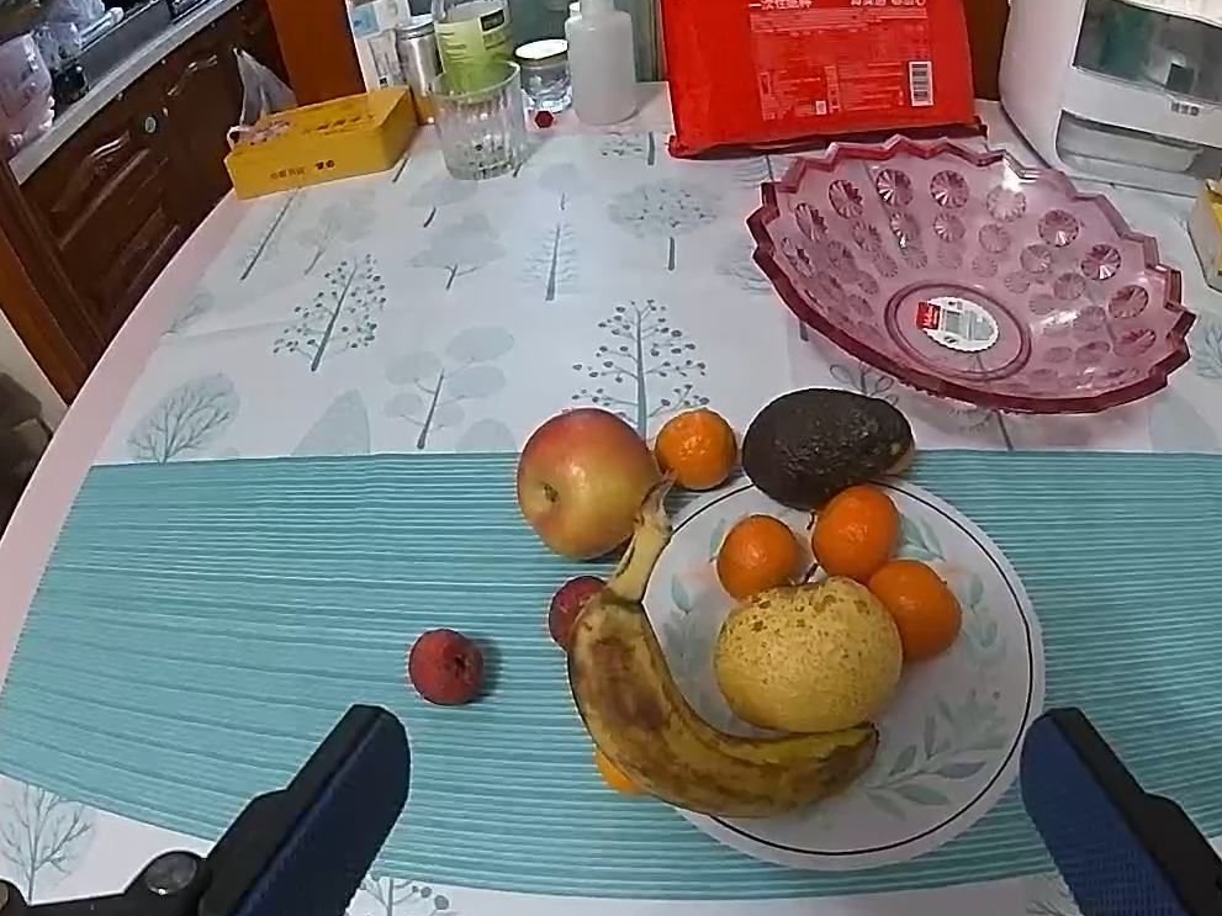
If the robot picked up the apple, which horizontal direction would it need to carry it to reach the tangerine? Answer: right
Would the tangerine be too wide to fit between fingers spread 0.072 metres apart? True or false? Answer: False
To get the banana onto the apple, is the required image direction down or up? Answer: up
So if the white plate @ (1001, 655) were to go to where the tangerine @ (853, 531) is, what's that move in the camera's left/right, up/down and forward/back? Give it in meters. A rough figure will do. Positive means right and down and forward. Answer: [-0.07, -0.06, +0.00]
